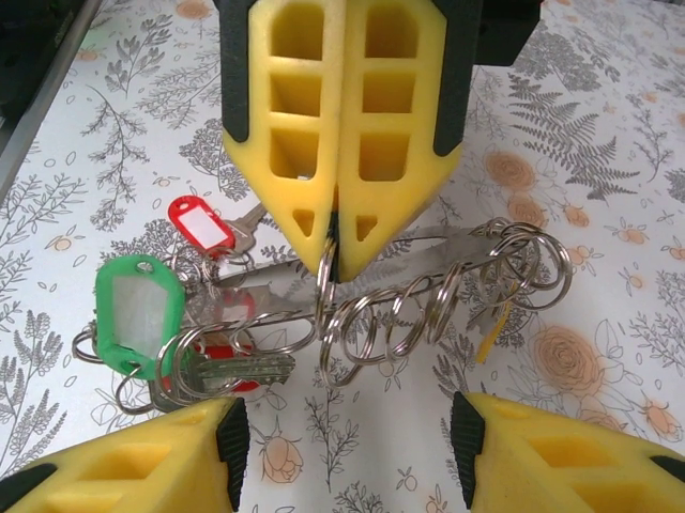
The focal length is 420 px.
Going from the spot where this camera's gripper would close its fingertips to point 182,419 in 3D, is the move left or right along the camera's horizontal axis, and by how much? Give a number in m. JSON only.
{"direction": "left", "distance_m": 0.032}

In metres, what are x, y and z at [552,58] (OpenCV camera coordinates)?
(0.213, -0.203, 0.424)

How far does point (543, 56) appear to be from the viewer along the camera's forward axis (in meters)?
0.424

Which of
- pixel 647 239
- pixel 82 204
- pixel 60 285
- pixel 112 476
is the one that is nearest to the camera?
pixel 112 476

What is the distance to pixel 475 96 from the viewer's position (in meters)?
0.360

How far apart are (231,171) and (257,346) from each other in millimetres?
119

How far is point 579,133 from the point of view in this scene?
356 millimetres

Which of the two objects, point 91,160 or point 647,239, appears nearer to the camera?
point 91,160

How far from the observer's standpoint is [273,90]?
0.086 m

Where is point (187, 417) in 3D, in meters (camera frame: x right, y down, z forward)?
(-0.030, 0.031, 0.080)

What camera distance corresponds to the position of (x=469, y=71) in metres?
0.082

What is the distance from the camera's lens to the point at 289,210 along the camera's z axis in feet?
0.298

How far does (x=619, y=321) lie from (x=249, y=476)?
0.227 m

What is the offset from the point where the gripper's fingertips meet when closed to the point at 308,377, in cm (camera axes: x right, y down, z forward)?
(-1.9, 2.3, 10.8)

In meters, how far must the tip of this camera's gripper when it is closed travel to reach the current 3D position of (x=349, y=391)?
0.111

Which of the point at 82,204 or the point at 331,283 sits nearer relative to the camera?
the point at 331,283

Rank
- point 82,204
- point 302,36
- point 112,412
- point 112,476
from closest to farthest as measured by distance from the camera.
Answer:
1. point 112,476
2. point 302,36
3. point 112,412
4. point 82,204

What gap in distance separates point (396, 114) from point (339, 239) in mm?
29

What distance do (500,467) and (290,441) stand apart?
0.442ft

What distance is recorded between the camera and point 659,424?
0.715ft

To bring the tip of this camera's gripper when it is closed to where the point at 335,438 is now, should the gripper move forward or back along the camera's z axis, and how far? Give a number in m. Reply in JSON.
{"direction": "forward", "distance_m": 0.094}

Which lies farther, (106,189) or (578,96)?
(578,96)

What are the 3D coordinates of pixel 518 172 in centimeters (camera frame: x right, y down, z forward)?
(13.0, -6.3, 31.3)

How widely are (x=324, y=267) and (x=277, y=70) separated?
0.042m

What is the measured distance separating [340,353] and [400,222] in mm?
133

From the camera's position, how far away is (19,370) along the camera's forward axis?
0.594 ft

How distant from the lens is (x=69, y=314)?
0.649 feet
